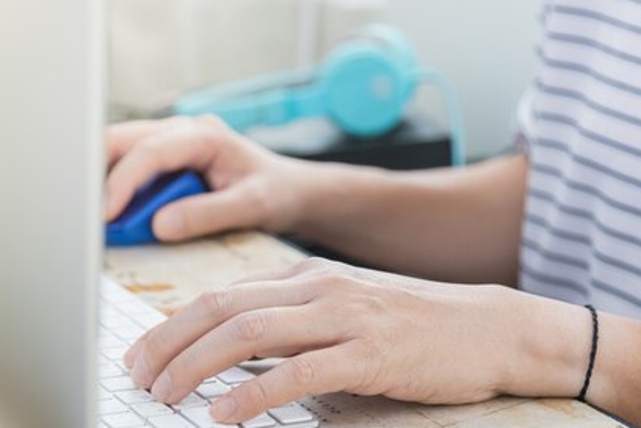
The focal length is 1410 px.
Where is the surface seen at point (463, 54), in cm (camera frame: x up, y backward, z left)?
(23, -204, -21)

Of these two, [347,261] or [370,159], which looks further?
[370,159]

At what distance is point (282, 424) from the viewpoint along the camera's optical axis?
0.82 m

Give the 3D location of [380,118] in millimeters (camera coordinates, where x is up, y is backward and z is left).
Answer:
(107, -1574, -67)

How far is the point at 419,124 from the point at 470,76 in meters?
0.41

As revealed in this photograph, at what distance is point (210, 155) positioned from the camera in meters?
1.22

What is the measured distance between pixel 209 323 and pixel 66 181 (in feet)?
0.90

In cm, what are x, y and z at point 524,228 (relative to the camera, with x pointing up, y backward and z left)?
(-1, -139, -20)

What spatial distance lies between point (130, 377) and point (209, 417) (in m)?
0.07

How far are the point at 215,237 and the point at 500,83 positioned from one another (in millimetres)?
874

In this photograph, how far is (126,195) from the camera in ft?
3.81

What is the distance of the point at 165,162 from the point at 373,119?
43 cm

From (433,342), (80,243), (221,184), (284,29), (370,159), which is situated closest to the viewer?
(80,243)

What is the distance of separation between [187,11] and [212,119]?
834 millimetres

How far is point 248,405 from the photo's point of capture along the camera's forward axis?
81 cm

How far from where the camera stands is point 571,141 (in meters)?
1.32

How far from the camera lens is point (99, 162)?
0.57 meters

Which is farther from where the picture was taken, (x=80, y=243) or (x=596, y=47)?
(x=596, y=47)

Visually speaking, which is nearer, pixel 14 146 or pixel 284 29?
pixel 14 146

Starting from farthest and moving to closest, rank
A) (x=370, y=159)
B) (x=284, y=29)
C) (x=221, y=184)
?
(x=284, y=29) → (x=370, y=159) → (x=221, y=184)

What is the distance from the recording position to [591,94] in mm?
1282

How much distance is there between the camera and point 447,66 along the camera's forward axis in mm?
2078

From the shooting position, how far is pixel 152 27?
2017 mm
